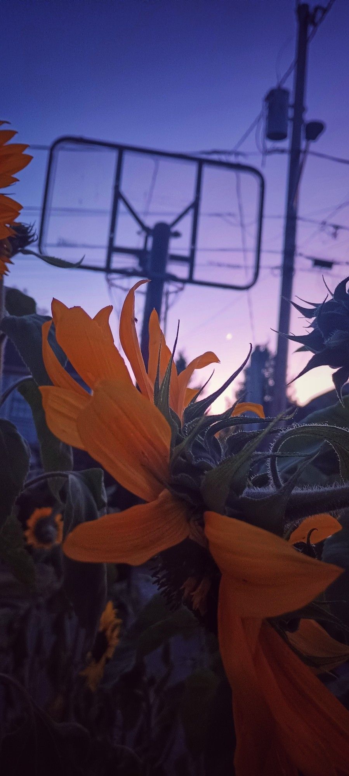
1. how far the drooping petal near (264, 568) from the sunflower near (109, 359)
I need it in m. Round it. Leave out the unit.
0.15
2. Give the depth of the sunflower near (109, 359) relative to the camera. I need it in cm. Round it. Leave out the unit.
38
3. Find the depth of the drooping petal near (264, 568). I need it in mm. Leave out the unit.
342
